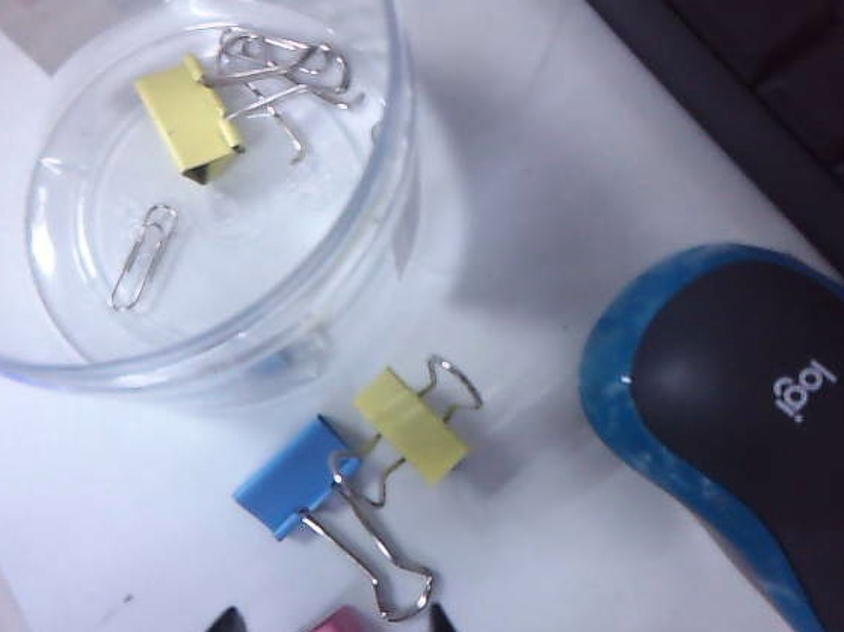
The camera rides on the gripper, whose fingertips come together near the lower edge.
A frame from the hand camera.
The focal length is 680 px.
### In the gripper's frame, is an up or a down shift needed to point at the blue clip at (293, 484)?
Shift down.

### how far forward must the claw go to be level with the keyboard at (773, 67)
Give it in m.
The keyboard at (773, 67): 0.098 m.

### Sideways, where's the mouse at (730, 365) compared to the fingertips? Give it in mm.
Best guess: 67 mm to the right.

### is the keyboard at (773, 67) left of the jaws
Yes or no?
No

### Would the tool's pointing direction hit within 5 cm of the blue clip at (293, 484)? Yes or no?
Yes

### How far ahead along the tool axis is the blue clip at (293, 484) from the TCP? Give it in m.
Approx. 0.051 m.

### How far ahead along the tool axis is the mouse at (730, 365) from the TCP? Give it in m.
0.044 m more.

